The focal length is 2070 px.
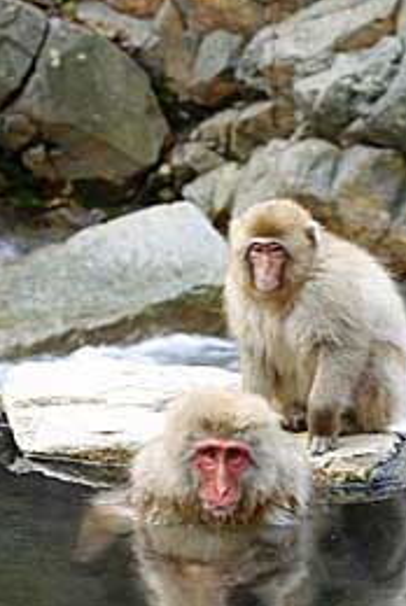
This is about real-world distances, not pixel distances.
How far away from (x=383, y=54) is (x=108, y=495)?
5918 millimetres

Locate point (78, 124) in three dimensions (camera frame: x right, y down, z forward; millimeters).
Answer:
(-767, -1095, 12858)

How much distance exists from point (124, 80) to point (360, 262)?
6.21 m

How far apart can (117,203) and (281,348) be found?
6.43 m

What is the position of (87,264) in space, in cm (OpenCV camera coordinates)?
(-60, -20, 1075)

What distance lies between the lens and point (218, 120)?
1290 cm

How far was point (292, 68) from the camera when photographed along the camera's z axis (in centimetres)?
1230

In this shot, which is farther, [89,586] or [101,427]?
[101,427]

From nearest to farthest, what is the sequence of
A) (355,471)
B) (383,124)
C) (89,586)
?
(89,586)
(355,471)
(383,124)

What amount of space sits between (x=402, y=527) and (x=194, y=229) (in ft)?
16.1

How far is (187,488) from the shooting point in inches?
235

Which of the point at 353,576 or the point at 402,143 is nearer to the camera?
the point at 353,576

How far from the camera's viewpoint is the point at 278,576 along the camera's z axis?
5652 mm

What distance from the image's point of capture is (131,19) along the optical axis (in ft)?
43.1

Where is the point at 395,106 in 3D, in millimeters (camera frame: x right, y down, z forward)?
(1072, -1096, 11577)

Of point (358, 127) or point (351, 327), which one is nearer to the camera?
point (351, 327)

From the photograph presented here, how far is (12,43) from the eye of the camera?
1279 cm

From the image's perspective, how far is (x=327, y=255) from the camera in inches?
269

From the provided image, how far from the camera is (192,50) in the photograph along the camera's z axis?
13.0m

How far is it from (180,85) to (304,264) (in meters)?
6.45

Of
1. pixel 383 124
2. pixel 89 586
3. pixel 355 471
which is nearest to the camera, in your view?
pixel 89 586

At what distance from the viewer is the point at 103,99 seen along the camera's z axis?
12.8 meters

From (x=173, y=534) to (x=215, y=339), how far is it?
4.85m
